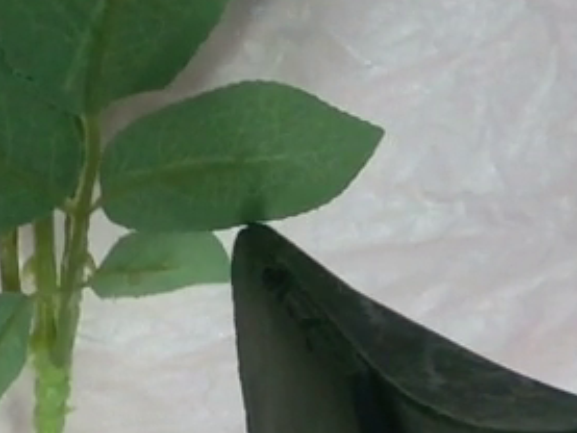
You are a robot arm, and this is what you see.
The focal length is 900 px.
Question: Let me know the depth of pixel (x=278, y=98).
1: 5.0 inches 2: 2.8 inches
Answer: 1: 5.0 inches

Question: What distance separates pixel (x=267, y=388) from the camera?
1: 12.1 inches 2: 7.6 inches 3: 4.8 inches 4: 3.0 inches
Answer: 3: 4.8 inches

Question: the depth at pixel (x=182, y=198)?
1: 5.4 inches 2: 2.9 inches 3: 10.1 inches
Answer: 1: 5.4 inches

Question: How far does the camera sit from pixel (x=173, y=13)?
1: 2.2 inches 2: 4.6 inches
Answer: 2: 4.6 inches

